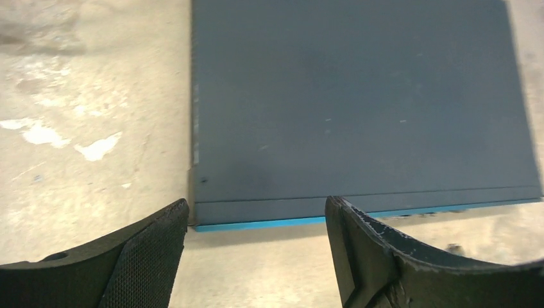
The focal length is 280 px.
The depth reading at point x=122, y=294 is 3.0 in.
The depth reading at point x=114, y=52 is 8.7 in.
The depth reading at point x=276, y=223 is 8.2 in.
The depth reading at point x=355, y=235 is 3.9 in.
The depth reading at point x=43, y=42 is 8.0 in.
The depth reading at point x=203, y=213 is 7.4 in.
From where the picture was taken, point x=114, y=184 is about 8.2 in away.
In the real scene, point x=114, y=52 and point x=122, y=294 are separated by 8.3 in, point to point.
